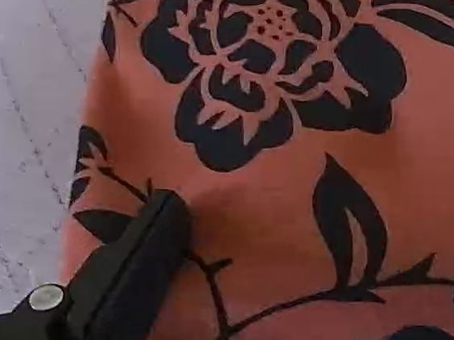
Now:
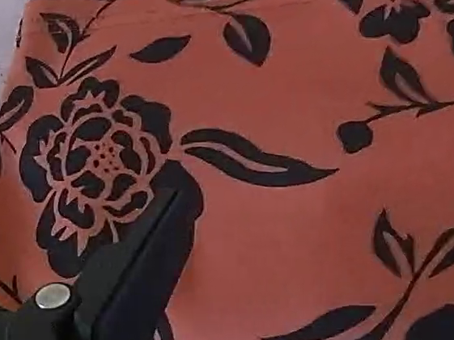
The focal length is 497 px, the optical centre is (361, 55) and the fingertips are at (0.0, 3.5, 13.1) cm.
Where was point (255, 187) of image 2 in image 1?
out of view
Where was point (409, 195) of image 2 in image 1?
out of view
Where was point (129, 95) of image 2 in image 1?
out of view
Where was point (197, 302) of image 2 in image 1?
[410, 185]
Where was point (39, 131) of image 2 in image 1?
[173, 2]
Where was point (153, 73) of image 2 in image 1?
out of view
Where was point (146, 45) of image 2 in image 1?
out of view
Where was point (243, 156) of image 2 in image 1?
[451, 17]
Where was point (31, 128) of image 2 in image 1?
[163, 1]
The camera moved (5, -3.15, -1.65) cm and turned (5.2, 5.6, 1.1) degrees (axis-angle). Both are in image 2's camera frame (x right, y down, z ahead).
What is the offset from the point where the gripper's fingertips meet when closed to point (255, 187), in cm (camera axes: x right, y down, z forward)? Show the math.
Same point in image 1: out of view, so can't triangulate
Depth ≈ 15.2 cm
Right of the camera ≈ -3.4 cm
Down from the camera ≈ 4.2 cm
From the fingertips = (right, down, depth) - fingertips = (-3.4, 4.2, 15.2) - (0.0, 3.5, 13.1) = (-3.4, 0.7, 2.1) cm
Between the fingers? no
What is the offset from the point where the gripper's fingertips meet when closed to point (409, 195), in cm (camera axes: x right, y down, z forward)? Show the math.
Same point in image 1: out of view, so can't triangulate
Depth ≈ 14.8 cm
Right of the camera = (x - centre x) × depth / focal length = (409 - 361) × 14.8 / 497 = 1.4 cm
Down from the camera = (y - centre y) × depth / focal length = (195 - 55) × 14.8 / 497 = 4.2 cm
From the fingertips = (right, down, depth) - fingertips = (1.4, 4.2, 14.8) - (0.0, 3.5, 13.1) = (1.4, 0.7, 1.7) cm
Between the fingers? maybe
